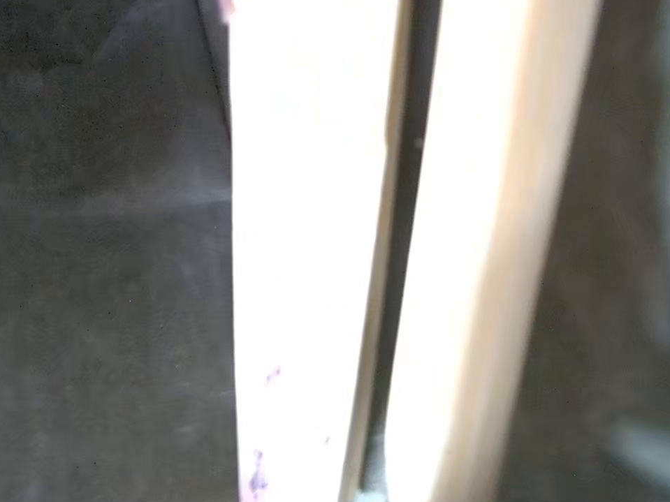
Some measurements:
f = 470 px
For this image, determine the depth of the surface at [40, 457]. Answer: 13.1 cm
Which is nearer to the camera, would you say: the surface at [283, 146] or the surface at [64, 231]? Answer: the surface at [283, 146]
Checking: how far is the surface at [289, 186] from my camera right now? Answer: 11.3 cm
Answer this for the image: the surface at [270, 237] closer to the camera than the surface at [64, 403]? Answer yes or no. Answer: yes
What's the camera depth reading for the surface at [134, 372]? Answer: 15.4 cm
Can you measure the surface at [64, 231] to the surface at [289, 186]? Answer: 9.9 cm
